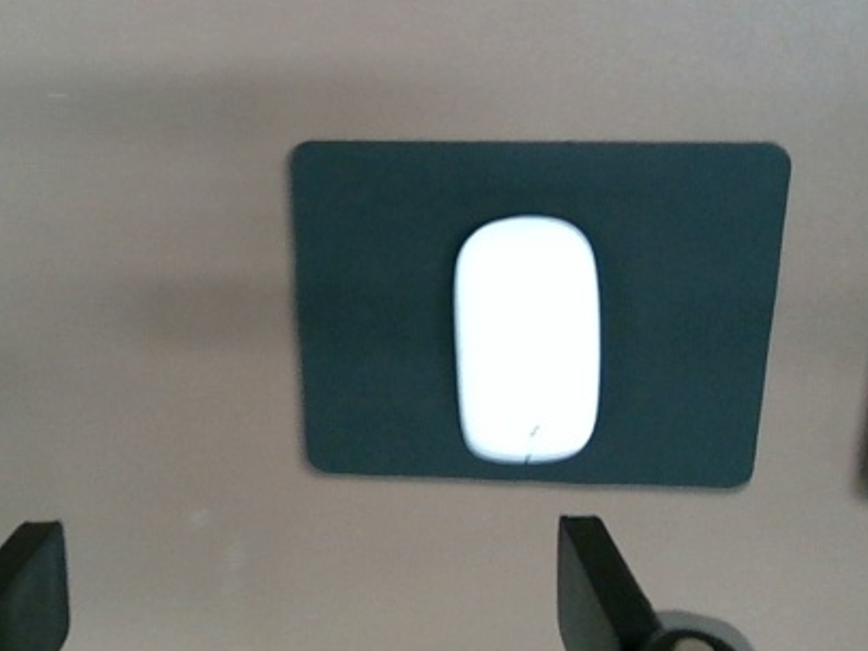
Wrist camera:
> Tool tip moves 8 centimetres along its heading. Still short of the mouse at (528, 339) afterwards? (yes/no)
yes
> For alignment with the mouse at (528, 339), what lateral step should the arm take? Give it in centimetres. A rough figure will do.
right by 8 centimetres
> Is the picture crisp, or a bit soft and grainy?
A bit soft and grainy
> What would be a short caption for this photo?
White mouse on a dark mouse pad
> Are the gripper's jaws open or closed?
Open
